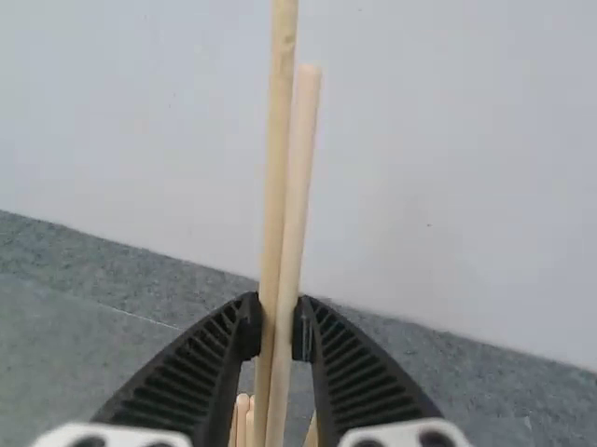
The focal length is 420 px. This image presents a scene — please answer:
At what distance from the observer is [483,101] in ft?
1.118

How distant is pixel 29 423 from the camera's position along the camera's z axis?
0.324 metres

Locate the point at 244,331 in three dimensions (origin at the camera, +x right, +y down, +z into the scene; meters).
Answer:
(-0.017, 0.029, 0.114)

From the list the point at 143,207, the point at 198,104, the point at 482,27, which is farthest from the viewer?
the point at 143,207

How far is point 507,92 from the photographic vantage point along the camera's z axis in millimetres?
334

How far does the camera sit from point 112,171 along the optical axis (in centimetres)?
44.7

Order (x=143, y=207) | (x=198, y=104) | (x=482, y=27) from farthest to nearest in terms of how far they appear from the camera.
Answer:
(x=143, y=207) > (x=198, y=104) > (x=482, y=27)

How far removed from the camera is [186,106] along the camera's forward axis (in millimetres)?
388

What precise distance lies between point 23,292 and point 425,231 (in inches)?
15.91

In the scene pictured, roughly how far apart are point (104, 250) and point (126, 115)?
165mm

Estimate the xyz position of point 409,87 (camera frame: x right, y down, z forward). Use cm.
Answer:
(8.3, -11.2, 34.4)

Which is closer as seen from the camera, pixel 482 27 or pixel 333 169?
pixel 482 27

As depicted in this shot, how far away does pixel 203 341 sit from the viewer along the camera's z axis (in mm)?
103

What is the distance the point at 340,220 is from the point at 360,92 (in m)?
0.132

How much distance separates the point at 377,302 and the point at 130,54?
35.7 centimetres

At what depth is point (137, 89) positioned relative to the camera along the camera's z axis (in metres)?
0.387

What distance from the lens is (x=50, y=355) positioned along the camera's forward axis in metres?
0.371

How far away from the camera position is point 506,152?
36.1 cm

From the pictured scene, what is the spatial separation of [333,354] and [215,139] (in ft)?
1.105

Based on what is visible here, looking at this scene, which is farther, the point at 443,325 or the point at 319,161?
the point at 443,325

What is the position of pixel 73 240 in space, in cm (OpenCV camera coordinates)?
(-26.8, 1.9, 48.5)

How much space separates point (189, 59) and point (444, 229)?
0.283 meters
